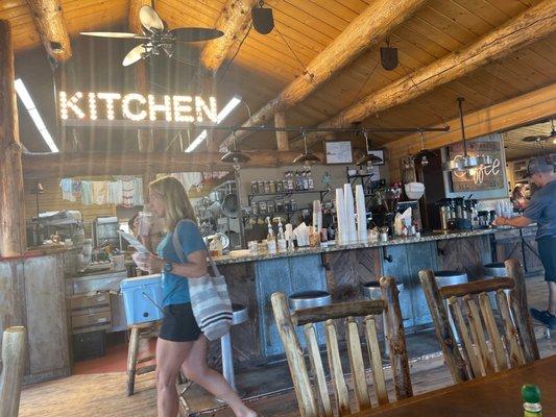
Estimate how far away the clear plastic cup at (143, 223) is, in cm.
303.5
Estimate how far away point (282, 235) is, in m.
4.26
